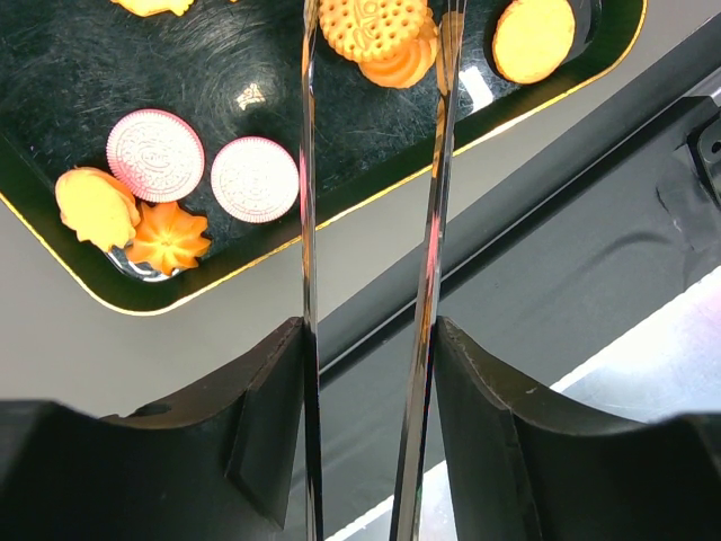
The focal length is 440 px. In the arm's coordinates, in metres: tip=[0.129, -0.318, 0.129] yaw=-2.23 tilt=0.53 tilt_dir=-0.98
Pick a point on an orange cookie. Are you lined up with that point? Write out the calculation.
Orange cookie: at (534, 33)
Where the gripper would land: (335, 231)
Error right in the image ≈ 0.101 m
Error up in the image ≈ 0.103 m
Image right, in the arm's axes = (cos(yaw), sin(yaw)) = (cos(-2.23), sin(-2.23)) = (-0.612, -0.790)
Image up, in the arm's axes = (-sin(yaw), cos(yaw)) = (0.790, -0.612)
Move = error right × image right + error up × image up = 0.101 × (-0.612, -0.790) + 0.103 × (0.790, -0.612) = (0.020, -0.143) m
Goal = tip + move = (0.129, -0.318) + (0.020, -0.143) = (0.149, -0.461) m
Length of the move = √(0.020² + (-0.143)²) = 0.144 m
Lined up (within 0.02 m)? 0.144 ≥ 0.02, so no
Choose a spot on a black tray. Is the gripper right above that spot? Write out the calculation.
Black tray: at (83, 62)
Where the gripper would land: (335, 231)
Error right in the image ≈ -0.114 m
Error up in the image ≈ 0.090 m
Image right, in the arm's axes = (cos(yaw), sin(yaw)) = (cos(-2.23), sin(-2.23)) = (-0.612, -0.790)
Image up, in the arm's axes = (-sin(yaw), cos(yaw)) = (0.790, -0.612)
Move = error right × image right + error up × image up = -0.114 × (-0.612, -0.790) + 0.090 × (0.790, -0.612) = (0.141, 0.035) m
Goal = tip + move = (0.129, -0.318) + (0.141, 0.035) = (0.270, -0.283) m
Length of the move = √(0.141² + 0.035²) = 0.145 m
Lined up (within 0.02 m)? 0.145 ≥ 0.02, so no
